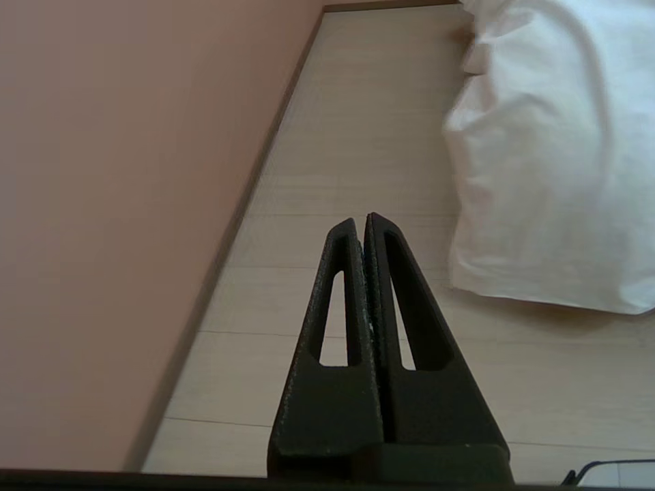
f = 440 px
Please estimate how far the point at column 623, row 445 lies from the point at column 145, row 234.
[a] 0.469m
[b] 0.846m
[c] 1.525m
[d] 2.751m

b

Which of the point at column 368, row 189 or the point at column 95, row 204 is the shorter distance from the camera?
[a] the point at column 368, row 189
[b] the point at column 95, row 204

b

how far away is the point at column 326, row 35 from the point at column 95, row 204
[a] 3.304m
[b] 2.061m

b

